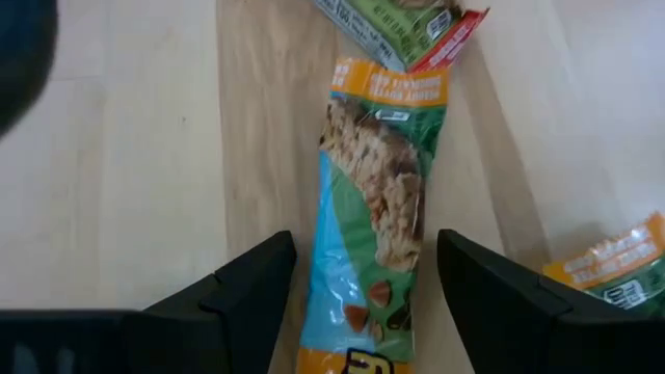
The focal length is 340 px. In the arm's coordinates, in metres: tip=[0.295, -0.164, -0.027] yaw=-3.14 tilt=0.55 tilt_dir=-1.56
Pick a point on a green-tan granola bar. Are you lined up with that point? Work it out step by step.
Green-tan granola bar: pixel (377, 234)
Going straight down, the gripper lands at: (366, 249)
Error right in the image ≈ 0.001 m
Error up in the image ≈ 0.003 m
Image right, in the arm's axes = (cos(yaw), sin(yaw)) = (cos(-3.14), sin(-3.14)) = (-1.000, -0.002)
Image up, in the arm's axes = (-sin(yaw), cos(yaw)) = (0.002, -1.000)
Move = error right × image right + error up × image up = 0.001 × (-1.000, -0.002) + 0.003 × (0.002, -1.000) = (-0.001, -0.003) m
Goal = tip + move = (0.295, -0.164) + (-0.001, -0.003) = (0.294, -0.167) m
Distance to move = √((-0.001)² + (-0.003)²) = 0.003 m
Lined up (within 0.02 m)? 0.003 < 0.02, so yes
